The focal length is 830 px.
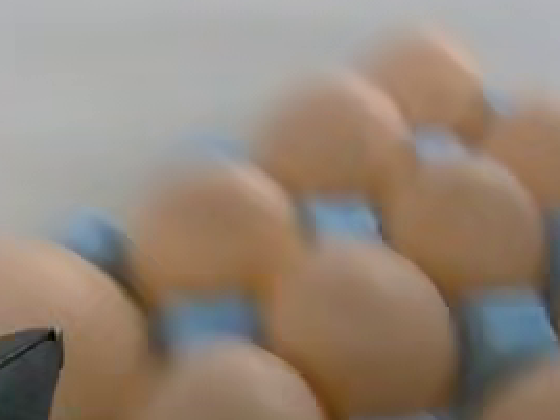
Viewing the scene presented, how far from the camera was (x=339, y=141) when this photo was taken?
0.24 metres

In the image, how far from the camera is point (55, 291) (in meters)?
0.19

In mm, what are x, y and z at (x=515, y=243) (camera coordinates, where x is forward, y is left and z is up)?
(218, -62, -9)

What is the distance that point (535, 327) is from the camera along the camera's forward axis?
7.70 inches

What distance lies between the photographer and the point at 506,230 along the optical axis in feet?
0.72

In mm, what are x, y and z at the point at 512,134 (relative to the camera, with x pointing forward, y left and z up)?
(254, -71, 22)

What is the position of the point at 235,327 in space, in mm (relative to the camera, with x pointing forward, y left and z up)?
(194, 11, -28)

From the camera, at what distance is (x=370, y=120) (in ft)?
0.81

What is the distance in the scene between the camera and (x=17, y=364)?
0.09m

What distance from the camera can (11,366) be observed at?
0.09 m

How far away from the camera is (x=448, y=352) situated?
0.608 feet

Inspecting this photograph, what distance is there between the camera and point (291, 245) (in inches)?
8.31
